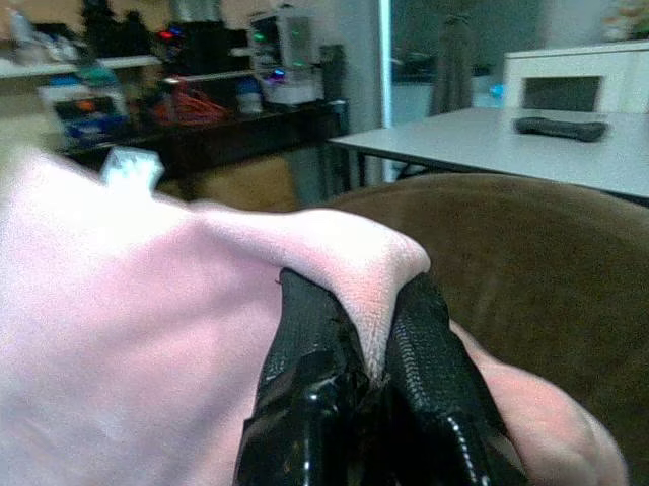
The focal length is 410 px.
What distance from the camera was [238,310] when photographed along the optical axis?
0.340 feet

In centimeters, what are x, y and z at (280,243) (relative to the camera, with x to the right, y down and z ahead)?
(-0.9, 0.1, 8.7)

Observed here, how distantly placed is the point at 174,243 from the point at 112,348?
32 mm

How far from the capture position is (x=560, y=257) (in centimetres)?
54.9

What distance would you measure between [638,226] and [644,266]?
0.067 m

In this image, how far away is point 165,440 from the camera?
98mm

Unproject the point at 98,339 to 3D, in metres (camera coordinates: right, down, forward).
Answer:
(-0.060, 0.026, 0.109)

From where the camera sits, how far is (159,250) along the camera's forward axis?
0.114 metres

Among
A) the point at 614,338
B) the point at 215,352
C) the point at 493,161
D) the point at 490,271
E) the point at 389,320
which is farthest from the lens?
the point at 493,161

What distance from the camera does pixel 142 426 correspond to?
3.96 inches

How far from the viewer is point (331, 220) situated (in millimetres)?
86

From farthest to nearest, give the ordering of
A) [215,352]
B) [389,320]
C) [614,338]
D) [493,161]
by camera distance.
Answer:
[493,161] > [614,338] > [215,352] > [389,320]

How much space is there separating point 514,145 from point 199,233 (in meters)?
0.948

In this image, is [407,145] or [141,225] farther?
[407,145]

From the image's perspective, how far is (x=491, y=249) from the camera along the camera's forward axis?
0.624 m

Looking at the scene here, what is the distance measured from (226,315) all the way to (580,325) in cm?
53.0

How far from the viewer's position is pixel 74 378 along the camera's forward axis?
108 mm

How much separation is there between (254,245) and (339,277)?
0.098 feet

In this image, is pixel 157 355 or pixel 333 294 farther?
pixel 157 355

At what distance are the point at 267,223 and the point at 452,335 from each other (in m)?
0.049

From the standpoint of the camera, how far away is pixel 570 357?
1.662 ft

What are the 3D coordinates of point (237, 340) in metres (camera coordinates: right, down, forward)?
(-0.022, 0.025, 0.103)

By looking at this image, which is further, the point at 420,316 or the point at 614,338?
the point at 614,338
